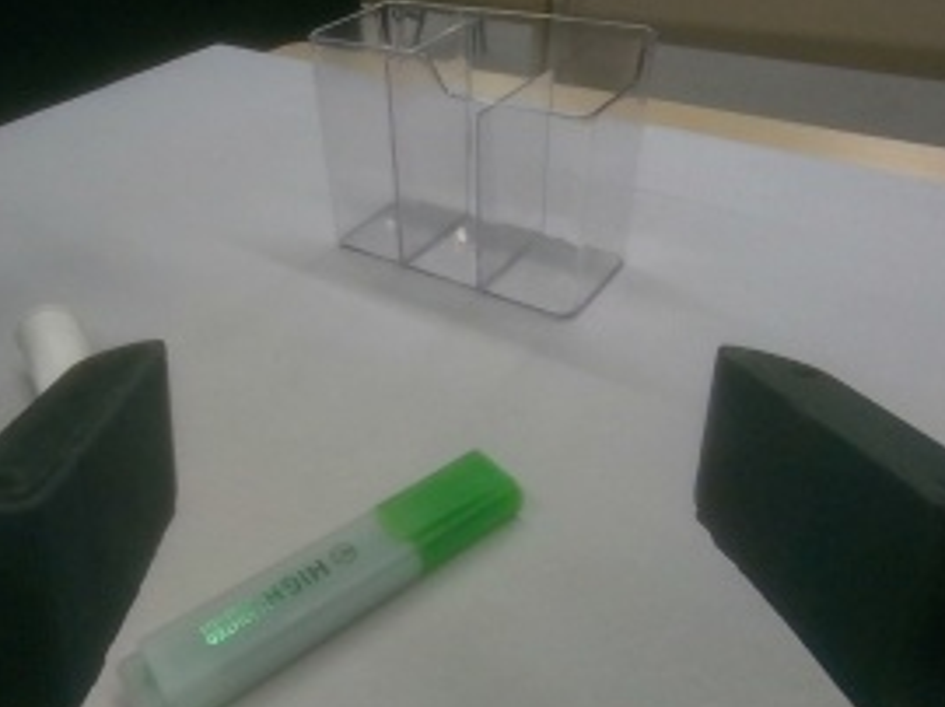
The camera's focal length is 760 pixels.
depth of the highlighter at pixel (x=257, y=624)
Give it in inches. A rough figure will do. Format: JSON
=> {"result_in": 8}
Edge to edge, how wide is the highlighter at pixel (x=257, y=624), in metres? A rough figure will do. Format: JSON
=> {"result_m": 0.02}
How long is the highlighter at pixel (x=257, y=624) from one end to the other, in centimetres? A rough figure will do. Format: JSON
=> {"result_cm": 12}
